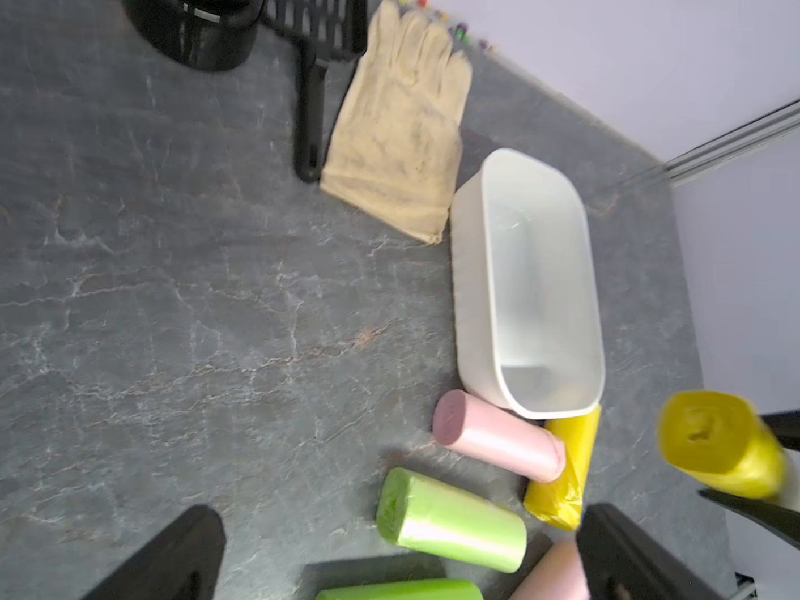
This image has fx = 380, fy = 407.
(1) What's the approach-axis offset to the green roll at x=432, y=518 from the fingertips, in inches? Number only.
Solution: 5
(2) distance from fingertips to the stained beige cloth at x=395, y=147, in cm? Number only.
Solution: 35
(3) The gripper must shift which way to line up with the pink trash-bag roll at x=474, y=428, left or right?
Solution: right
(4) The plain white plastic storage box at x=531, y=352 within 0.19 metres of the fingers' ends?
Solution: no
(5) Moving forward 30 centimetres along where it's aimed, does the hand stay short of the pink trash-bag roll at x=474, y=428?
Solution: no
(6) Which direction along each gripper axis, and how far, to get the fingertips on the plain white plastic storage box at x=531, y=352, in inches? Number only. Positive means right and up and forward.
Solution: (6, -6, 12)
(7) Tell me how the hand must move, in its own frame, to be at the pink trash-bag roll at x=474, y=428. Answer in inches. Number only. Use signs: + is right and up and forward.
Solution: (3, -6, 7)
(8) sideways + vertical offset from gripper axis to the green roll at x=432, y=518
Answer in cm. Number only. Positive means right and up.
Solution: (3, -17)
